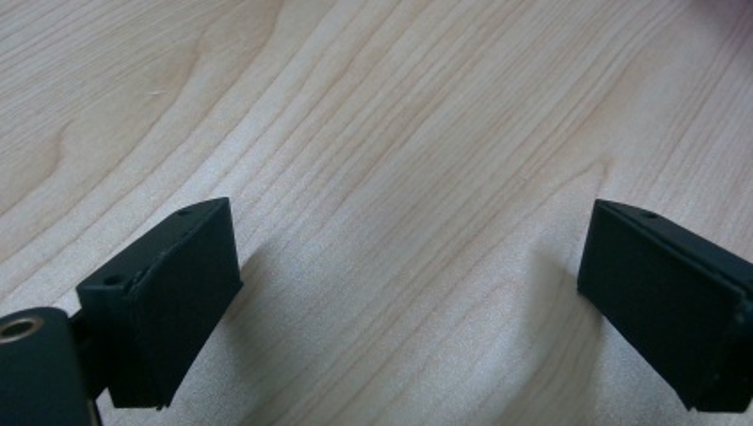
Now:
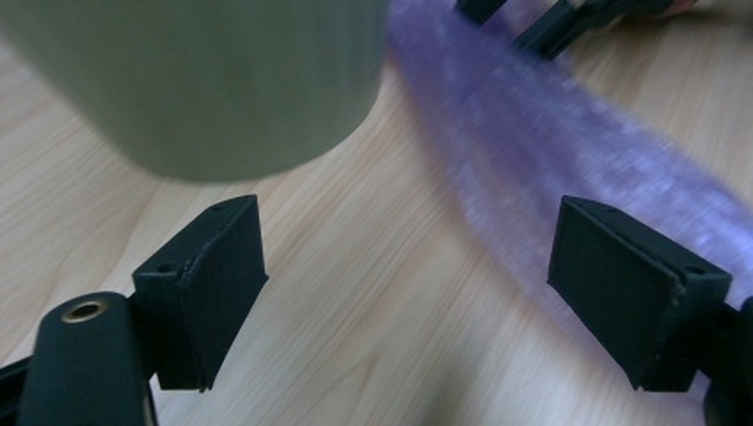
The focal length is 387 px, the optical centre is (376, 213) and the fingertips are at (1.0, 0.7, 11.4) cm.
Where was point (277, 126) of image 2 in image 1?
out of view
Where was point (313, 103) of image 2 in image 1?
out of view
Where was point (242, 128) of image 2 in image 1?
out of view
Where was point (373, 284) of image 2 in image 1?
[590, 89]
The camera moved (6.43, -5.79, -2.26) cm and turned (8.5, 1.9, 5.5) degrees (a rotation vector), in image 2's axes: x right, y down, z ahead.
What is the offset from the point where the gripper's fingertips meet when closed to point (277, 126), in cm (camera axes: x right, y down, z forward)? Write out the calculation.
Same point in image 1: out of view, so can't triangulate
Depth by eye ≈ 16.6 cm
Right of the camera = (x - centre x) × depth / focal length = (277 - 376) × 16.6 / 387 = -4.2 cm
Down from the camera = (y - centre y) × depth / focal length = (126 - 213) × 16.6 / 387 = -3.7 cm
From the fingertips = (right, down, depth) - fingertips = (-4.2, -3.7, 16.6) - (1.0, 0.7, 11.4) = (-5.2, -4.4, 5.2) cm
Between the fingers? no
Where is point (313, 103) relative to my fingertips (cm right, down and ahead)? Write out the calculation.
Same point in image 1: out of view, so can't triangulate
Depth by eye ≈ 16.8 cm
Right of the camera = (x - centre x) × depth / focal length = (313 - 376) × 16.8 / 387 = -2.7 cm
Down from the camera = (y - centre y) × depth / focal length = (103 - 213) × 16.8 / 387 = -4.8 cm
From the fingertips = (right, down, depth) - fingertips = (-2.7, -4.8, 16.8) - (1.0, 0.7, 11.4) = (-3.7, -5.5, 5.4) cm
Between the fingers? no
